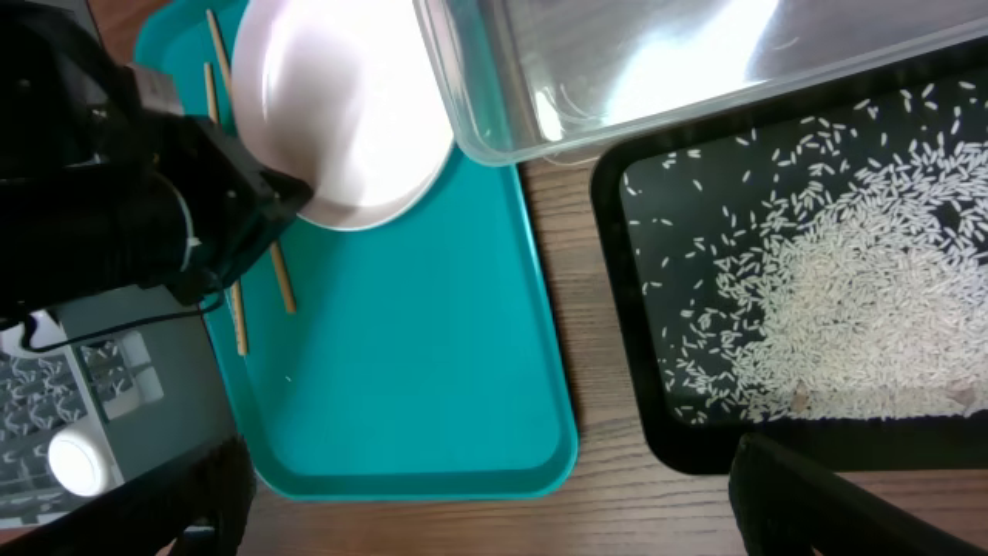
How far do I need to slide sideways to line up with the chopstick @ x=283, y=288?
16.8 cm left, roughly.
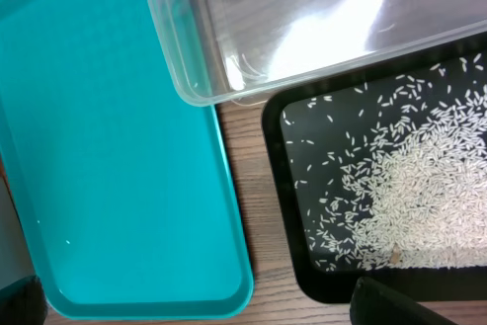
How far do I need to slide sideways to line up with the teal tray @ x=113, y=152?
9.9 cm left, roughly.
